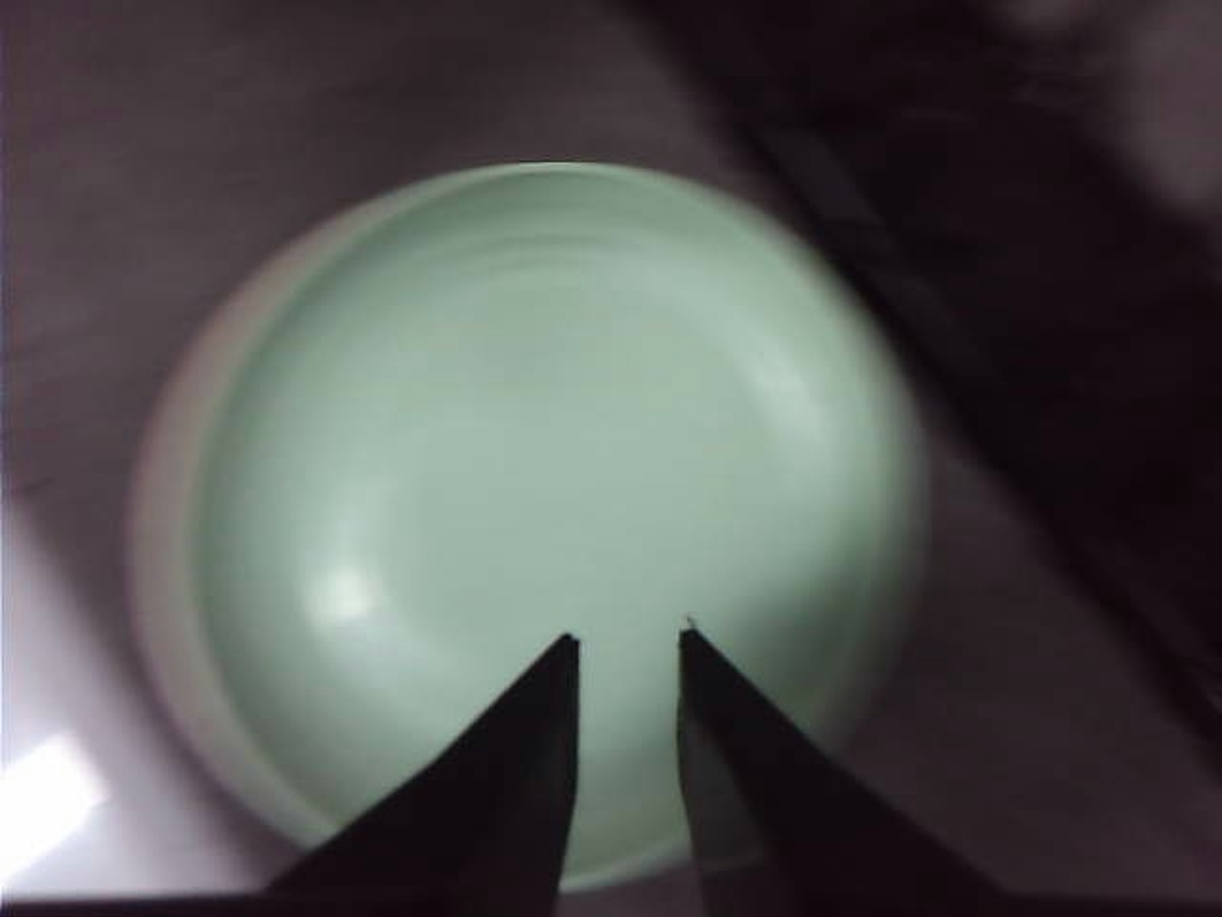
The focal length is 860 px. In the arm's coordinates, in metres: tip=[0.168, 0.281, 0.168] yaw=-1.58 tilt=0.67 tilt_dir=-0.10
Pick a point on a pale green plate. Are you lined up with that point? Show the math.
Pale green plate: pixel (531, 402)
Going straight down, the gripper lands at: (588, 692)
Gap right in the image ≈ -0.021 m
Gap up in the image ≈ 0.091 m
Image right, in the arm's axes = (cos(yaw), sin(yaw)) = (cos(-1.58), sin(-1.58)) = (-0.009, -1.000)
Image up, in the arm's axes = (-sin(yaw), cos(yaw)) = (1.000, -0.009)
Move = gap right × image right + gap up × image up = -0.021 × (-0.009, -1.000) + 0.091 × (1.000, -0.009) = (0.091, 0.020) m
New position = tip + move = (0.168, 0.281) + (0.091, 0.020) = (0.259, 0.301) m
Length of the move = √(0.091² + 0.020²) = 0.093 m
Lined up (within 0.02 m)? 0.093 ≥ 0.02, so no
